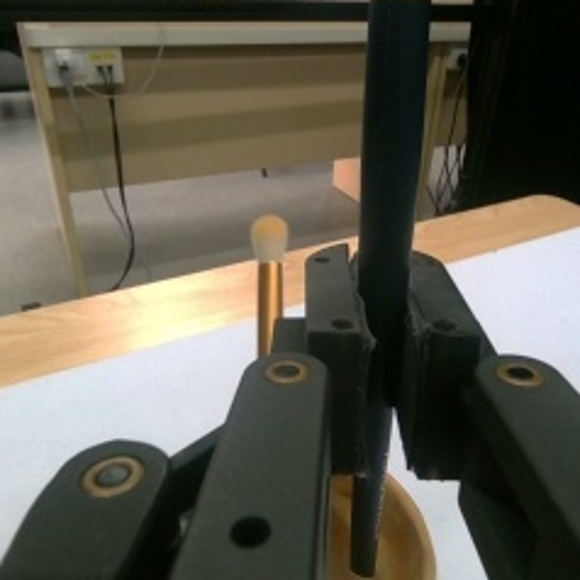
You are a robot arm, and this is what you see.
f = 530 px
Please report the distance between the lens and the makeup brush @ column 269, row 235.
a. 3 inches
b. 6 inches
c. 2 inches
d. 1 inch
b. 6 inches

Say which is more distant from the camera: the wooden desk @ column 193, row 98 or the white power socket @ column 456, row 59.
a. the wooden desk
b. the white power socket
b. the white power socket

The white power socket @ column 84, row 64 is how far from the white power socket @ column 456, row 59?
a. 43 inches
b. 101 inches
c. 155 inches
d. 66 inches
a. 43 inches

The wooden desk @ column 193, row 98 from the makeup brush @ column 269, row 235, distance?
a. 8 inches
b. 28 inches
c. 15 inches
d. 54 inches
d. 54 inches

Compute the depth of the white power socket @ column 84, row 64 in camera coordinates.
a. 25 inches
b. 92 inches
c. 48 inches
c. 48 inches

